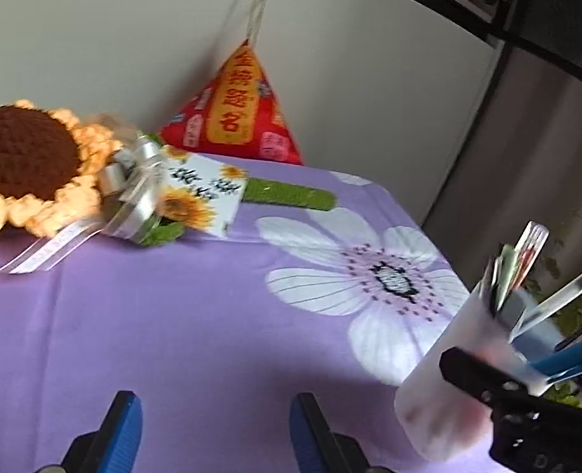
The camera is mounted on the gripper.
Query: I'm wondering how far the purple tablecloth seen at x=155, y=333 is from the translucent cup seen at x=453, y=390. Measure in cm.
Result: 17.8
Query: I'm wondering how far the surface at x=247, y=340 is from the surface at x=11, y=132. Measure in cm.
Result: 23.3
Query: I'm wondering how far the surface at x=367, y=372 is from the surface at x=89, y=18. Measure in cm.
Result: 57.2
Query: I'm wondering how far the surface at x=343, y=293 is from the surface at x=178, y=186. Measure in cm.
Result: 16.4
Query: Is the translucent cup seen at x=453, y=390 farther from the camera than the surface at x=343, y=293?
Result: No
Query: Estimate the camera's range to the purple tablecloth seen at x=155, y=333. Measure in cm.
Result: 22.2
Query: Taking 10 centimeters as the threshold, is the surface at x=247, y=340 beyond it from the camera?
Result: Yes
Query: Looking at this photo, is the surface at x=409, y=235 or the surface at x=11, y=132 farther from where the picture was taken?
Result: surface at x=409, y=235
